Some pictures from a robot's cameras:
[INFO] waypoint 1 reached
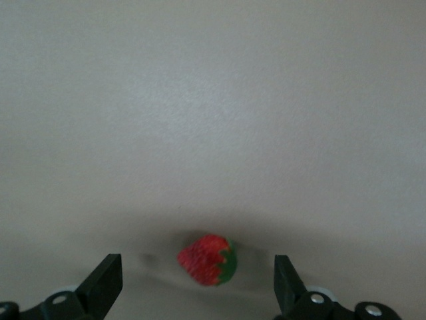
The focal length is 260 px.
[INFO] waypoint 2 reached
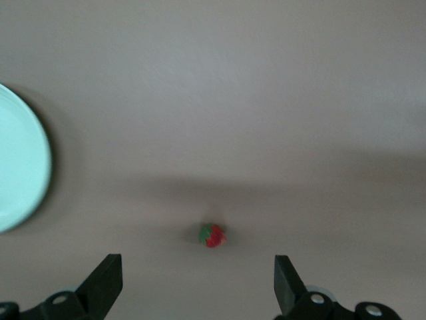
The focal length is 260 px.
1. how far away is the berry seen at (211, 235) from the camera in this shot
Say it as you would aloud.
thirty-three centimetres
